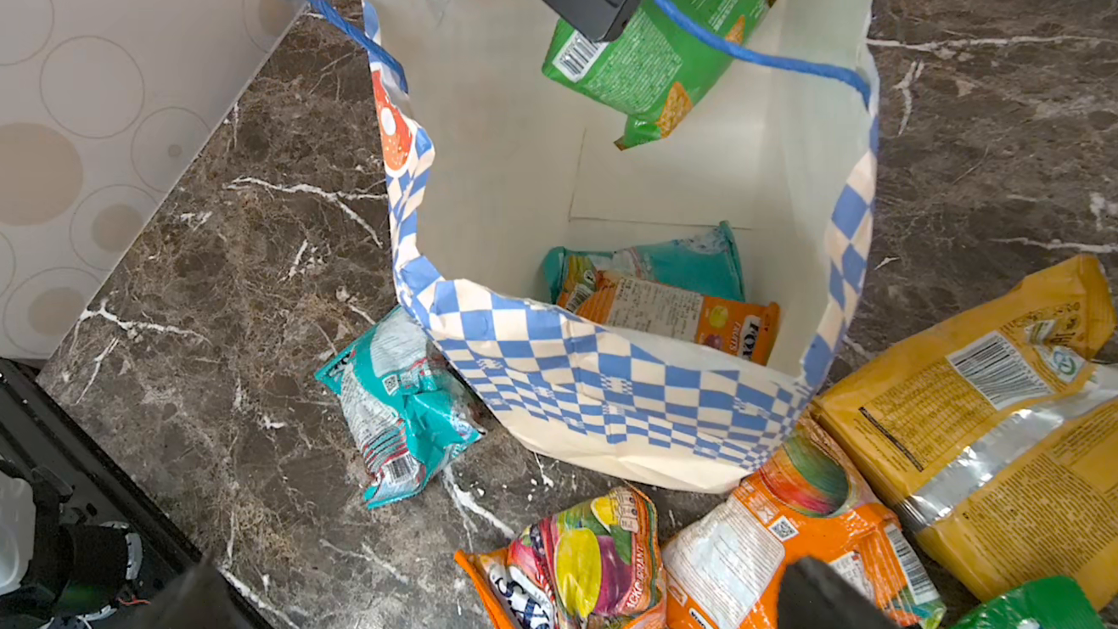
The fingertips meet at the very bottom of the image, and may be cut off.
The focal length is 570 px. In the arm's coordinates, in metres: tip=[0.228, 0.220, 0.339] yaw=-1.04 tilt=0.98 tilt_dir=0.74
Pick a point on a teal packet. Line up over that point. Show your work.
Teal packet: at (660, 257)
Going straight down, the gripper lands at: (647, 594)
Error right in the image ≈ 0.030 m
Error up in the image ≈ 0.218 m
Image right, in the arm's axes = (cos(yaw), sin(yaw)) = (cos(-1.04), sin(-1.04)) = (0.506, -0.862)
Image up, in the arm's axes = (-sin(yaw), cos(yaw)) = (0.862, 0.506)
Move = error right * image right + error up * image up = 0.030 * (0.506, -0.862) + 0.218 * (0.862, 0.506) = (0.203, 0.084) m
New position = tip + move = (0.228, 0.220) + (0.203, 0.084) = (0.431, 0.304) m
Length of the move = sqrt(0.203^2 + 0.084^2) = 0.220 m
Already lined up (within 0.02 m)? 0.220 >= 0.02, so no
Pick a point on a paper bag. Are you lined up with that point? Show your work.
Paper bag: at (618, 380)
Going straight down, the gripper lands at: (647, 594)
Error right in the image ≈ 0.011 m (measured in the arm's xy plane; from this camera angle, the point appears left of the landing spot)
Error up in the image ≈ 0.064 m
Image right, in the arm's axes = (cos(yaw), sin(yaw)) = (cos(-1.04), sin(-1.04)) = (0.506, -0.862)
Image up, in the arm's axes = (-sin(yaw), cos(yaw)) = (0.862, 0.506)
Move = error right * image right + error up * image up = 0.011 * (0.506, -0.862) + 0.064 * (0.862, 0.506) = (0.061, 0.023) m
New position = tip + move = (0.228, 0.220) + (0.061, 0.023) = (0.289, 0.243) m
Length of the move = sqrt(0.061^2 + 0.023^2) = 0.065 m
Lined up (within 0.02 m)? 0.065 >= 0.02, so no
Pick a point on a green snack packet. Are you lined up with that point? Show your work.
Green snack packet: at (662, 47)
Going straight down, the gripper lands at: (647, 594)
Error right in the image ≈ 0.044 m
Error up in the image ≈ 0.214 m
Image right, in the arm's axes = (cos(yaw), sin(yaw)) = (cos(-1.04), sin(-1.04)) = (0.506, -0.862)
Image up, in the arm's axes = (-sin(yaw), cos(yaw)) = (0.862, 0.506)
Move = error right * image right + error up * image up = 0.044 * (0.506, -0.862) + 0.214 * (0.862, 0.506) = (0.207, 0.070) m
New position = tip + move = (0.228, 0.220) + (0.207, 0.070) = (0.435, 0.290) m
Length of the move = sqrt(0.207^2 + 0.070^2) = 0.219 m
Lined up (within 0.02 m)? 0.219 >= 0.02, so no
